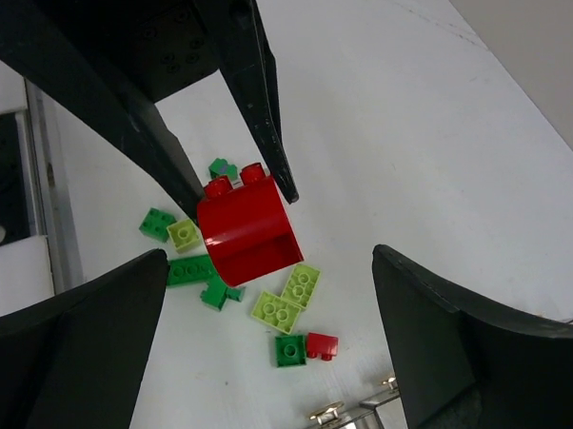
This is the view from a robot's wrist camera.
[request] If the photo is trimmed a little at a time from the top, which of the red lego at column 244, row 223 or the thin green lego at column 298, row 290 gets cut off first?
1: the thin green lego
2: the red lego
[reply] 2: the red lego
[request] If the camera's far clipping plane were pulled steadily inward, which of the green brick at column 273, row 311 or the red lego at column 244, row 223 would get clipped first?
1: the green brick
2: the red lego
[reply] 1: the green brick
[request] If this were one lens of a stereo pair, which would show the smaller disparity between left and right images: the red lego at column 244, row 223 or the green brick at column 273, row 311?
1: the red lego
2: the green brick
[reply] 2: the green brick
